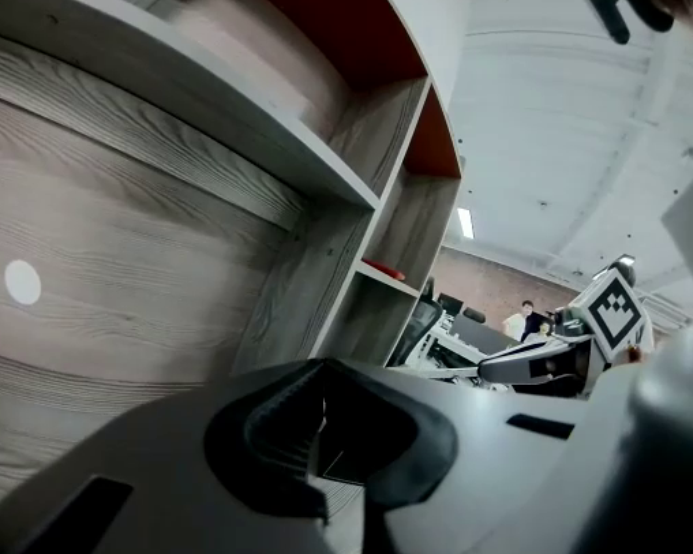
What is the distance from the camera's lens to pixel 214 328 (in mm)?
255

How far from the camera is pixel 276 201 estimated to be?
24.3 centimetres

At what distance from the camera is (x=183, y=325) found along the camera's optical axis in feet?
0.720

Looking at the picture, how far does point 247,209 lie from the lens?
22.4 cm

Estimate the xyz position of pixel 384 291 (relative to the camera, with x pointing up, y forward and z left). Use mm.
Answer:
(-32, 460, -84)

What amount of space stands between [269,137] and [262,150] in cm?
3.8

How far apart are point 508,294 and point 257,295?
554.9 cm

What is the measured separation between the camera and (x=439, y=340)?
7.251ft

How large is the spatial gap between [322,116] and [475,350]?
7.804 ft

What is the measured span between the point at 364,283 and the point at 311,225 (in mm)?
260

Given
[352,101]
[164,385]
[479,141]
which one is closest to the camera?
[164,385]

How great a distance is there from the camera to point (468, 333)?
2.088m

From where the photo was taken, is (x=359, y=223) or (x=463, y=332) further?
(x=463, y=332)

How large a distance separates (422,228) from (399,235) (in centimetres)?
5.5

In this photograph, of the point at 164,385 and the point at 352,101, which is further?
the point at 352,101

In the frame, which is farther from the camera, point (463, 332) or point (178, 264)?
point (463, 332)

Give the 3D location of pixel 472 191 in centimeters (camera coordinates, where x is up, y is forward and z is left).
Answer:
(132.9, 294.0, -206.1)

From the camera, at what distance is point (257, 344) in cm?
27.2

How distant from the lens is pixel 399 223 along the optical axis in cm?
47.2

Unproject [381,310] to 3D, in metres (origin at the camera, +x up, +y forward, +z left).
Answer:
(-0.074, 0.455, -0.077)

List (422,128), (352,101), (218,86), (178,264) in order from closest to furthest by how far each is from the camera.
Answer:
1. (218,86)
2. (178,264)
3. (352,101)
4. (422,128)

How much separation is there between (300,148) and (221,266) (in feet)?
0.602

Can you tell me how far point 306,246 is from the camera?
25.7 cm
